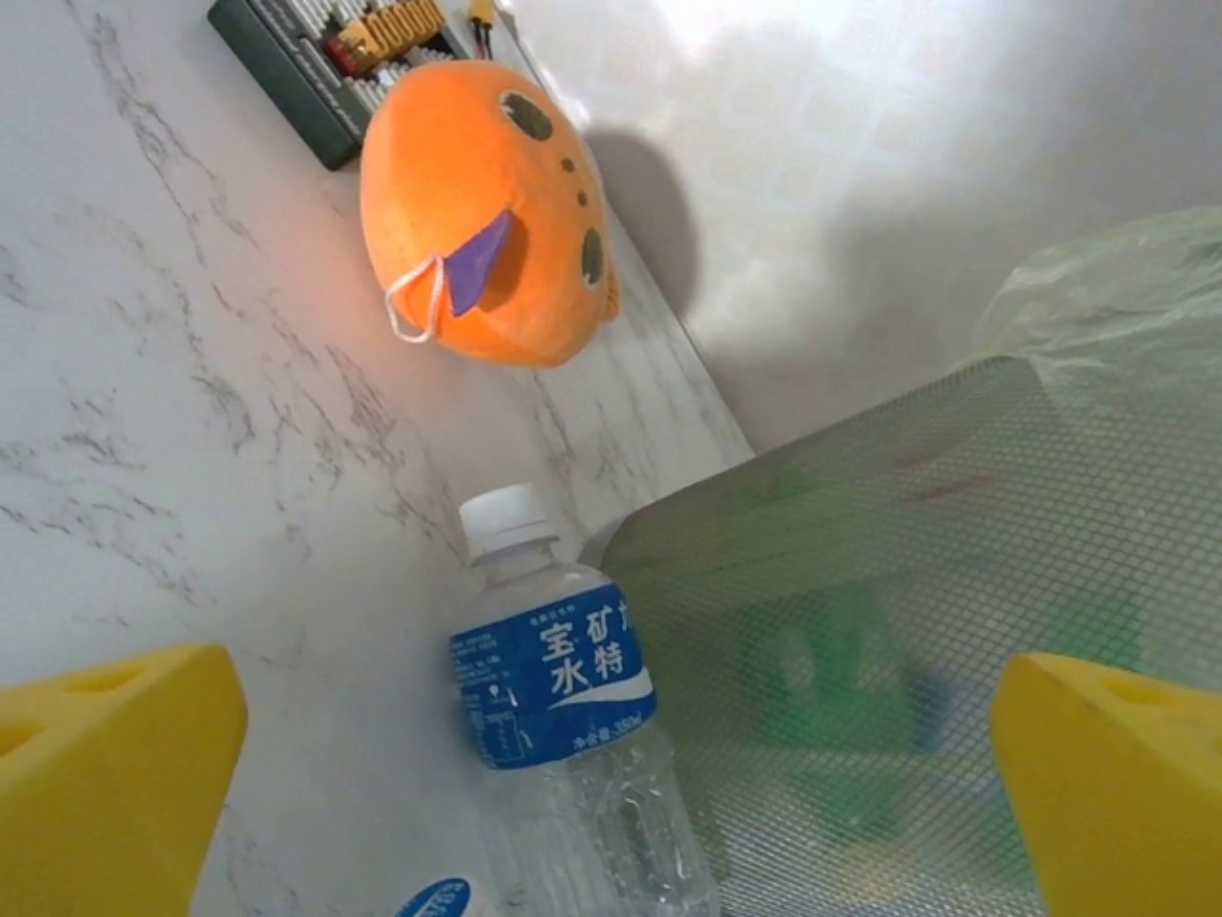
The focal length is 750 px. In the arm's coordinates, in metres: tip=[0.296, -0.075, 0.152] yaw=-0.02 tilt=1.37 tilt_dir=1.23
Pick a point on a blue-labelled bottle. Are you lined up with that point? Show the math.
Blue-labelled bottle: pixel (564, 709)
Going straight down, the gripper lands at: (56, 818)
Offset right in the picture ≈ 0.104 m
Offset up in the picture ≈ 0.046 m
Picture right, in the arm's axes = (cos(yaw), sin(yaw)) = (cos(-0.02), sin(-0.02)) = (1.000, -0.020)
Picture up, in the arm's axes = (-sin(yaw), cos(yaw)) = (0.020, 1.000)
Move = offset right × picture right + offset up × picture up = 0.104 × (1.000, -0.020) + 0.046 × (0.020, 1.000) = (0.105, 0.044) m
Target = tip + move = (0.296, -0.075) + (0.105, 0.044) = (0.401, -0.031) m
Distance to move = √(0.105² + 0.044²) = 0.114 m
Lined up (within 0.02 m)? 0.114 ≥ 0.02, so no
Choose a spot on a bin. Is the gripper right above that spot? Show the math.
Bin: pixel (898, 554)
Going straight down, the gripper lands at: (56, 818)
Offset right in the picture ≈ 0.151 m
Offset up in the picture ≈ 0.094 m
Picture right, in the arm's axes = (cos(yaw), sin(yaw)) = (cos(-0.02), sin(-0.02)) = (1.000, -0.020)
Picture up, in the arm's axes = (-sin(yaw), cos(yaw)) = (0.020, 1.000)
Move = offset right × picture right + offset up × picture up = 0.151 × (1.000, -0.020) + 0.094 × (0.020, 1.000) = (0.153, 0.091) m
Target = tip + move = (0.296, -0.075) + (0.153, 0.091) = (0.449, 0.016) m
Distance to move = √(0.153² + 0.091²) = 0.178 m
Lined up (within 0.02 m)? 0.178 ≥ 0.02, so no
